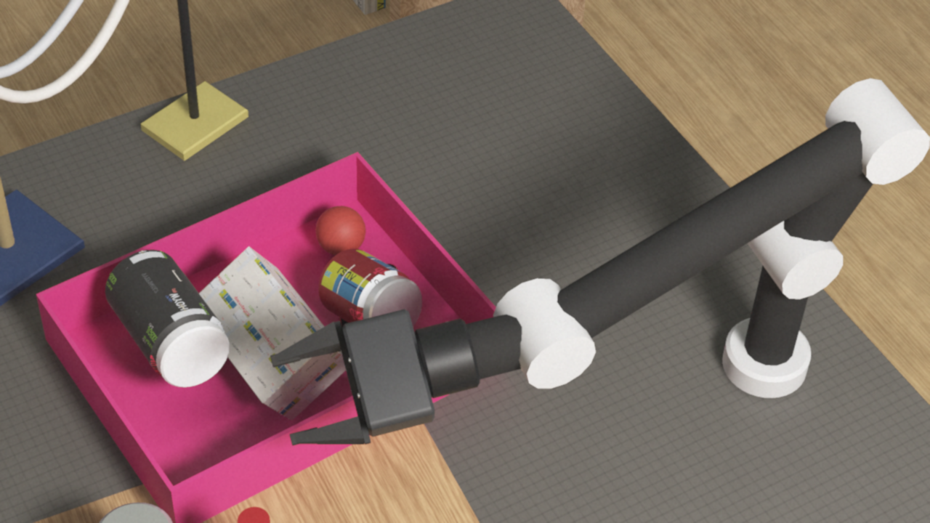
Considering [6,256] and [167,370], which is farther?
[6,256]

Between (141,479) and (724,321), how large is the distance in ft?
2.171

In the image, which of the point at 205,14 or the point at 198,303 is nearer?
the point at 198,303

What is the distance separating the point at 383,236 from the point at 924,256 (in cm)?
152.1

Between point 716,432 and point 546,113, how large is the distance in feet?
1.678

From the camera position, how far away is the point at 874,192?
3396 mm

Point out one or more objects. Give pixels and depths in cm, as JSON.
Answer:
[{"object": "box", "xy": [267, 330], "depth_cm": 188.3}, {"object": "ball", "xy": [340, 229], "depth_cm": 202.2}]

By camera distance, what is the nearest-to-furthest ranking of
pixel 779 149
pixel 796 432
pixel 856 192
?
1. pixel 856 192
2. pixel 796 432
3. pixel 779 149

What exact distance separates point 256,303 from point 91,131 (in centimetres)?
42.2

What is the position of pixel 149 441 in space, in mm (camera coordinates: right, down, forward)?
(-328, 187, 1881)

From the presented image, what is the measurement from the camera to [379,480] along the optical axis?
186.2 centimetres

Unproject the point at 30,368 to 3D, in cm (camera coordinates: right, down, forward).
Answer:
(-46.6, 11.5, 194.4)

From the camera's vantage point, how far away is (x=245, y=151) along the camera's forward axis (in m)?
2.175

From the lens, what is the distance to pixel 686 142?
2212 mm

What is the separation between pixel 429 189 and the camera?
7.033 feet

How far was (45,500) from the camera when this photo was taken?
1.832 m

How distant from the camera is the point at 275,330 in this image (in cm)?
187.9

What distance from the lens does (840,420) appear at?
6.349 feet
